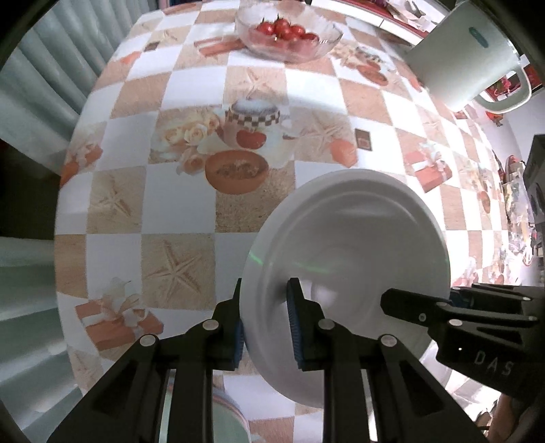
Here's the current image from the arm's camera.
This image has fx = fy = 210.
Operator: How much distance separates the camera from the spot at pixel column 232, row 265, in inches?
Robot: Approximately 6.3 inches
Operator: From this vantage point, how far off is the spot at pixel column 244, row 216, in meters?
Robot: Approximately 0.165 meters
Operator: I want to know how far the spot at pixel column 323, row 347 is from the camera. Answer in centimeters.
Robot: Approximately 6.9 centimeters
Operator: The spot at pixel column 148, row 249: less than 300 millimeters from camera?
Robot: Yes
